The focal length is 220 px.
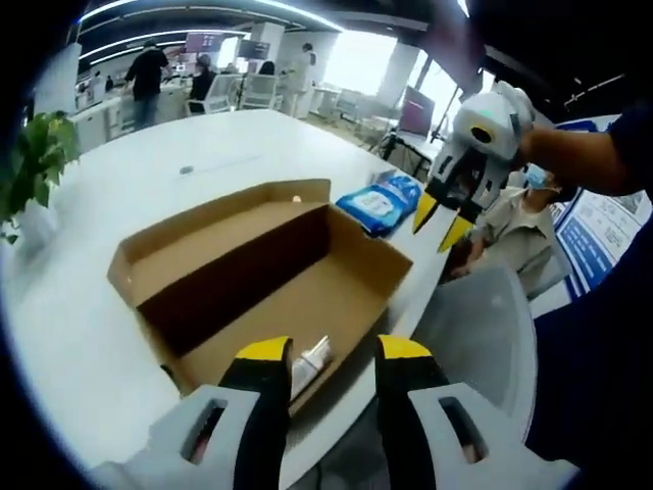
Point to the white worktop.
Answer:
(152,184)

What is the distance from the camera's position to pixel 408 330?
0.302 meters

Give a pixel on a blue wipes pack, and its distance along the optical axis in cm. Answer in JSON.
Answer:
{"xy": [381, 199], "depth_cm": 49.3}

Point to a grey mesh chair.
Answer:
(479,336)

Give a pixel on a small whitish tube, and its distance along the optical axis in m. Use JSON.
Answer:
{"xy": [309, 363], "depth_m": 0.202}

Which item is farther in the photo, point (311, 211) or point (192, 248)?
point (311, 211)

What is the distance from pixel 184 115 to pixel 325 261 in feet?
9.753

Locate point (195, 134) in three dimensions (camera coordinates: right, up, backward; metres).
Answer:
(-0.516, 0.403, -0.600)

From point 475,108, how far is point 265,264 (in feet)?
0.981

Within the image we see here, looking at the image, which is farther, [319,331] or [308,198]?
[308,198]

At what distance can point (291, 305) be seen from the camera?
0.280 meters

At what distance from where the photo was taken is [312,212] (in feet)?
0.982

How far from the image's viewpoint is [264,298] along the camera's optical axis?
0.901 feet

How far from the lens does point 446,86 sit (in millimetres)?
2889

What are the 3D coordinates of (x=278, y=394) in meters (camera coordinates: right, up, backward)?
(-0.020, -0.054, -0.061)

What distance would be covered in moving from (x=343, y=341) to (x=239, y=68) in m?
3.994

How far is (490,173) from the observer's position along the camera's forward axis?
0.608 feet

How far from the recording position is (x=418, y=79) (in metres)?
0.772

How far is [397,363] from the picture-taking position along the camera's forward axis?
75 mm

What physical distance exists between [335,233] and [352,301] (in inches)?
4.29

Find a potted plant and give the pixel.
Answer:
(36, 168)

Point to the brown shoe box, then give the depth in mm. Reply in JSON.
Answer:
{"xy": [275, 281], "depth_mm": 297}

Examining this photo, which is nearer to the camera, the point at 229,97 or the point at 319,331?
the point at 319,331
